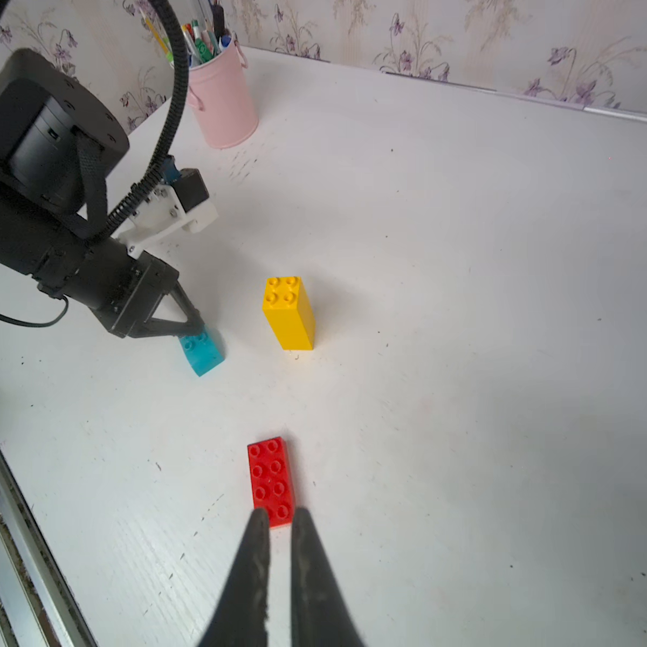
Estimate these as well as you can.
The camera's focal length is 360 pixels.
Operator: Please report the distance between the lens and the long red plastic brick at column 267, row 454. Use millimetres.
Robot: 314 millimetres, roughly.
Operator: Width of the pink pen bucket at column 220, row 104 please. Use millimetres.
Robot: Around 85 millimetres, I'd say.
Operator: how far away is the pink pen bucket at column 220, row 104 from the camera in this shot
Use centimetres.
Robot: 52.7 centimetres.
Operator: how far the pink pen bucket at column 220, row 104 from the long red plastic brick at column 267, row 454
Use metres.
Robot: Best guess: 0.460 metres.
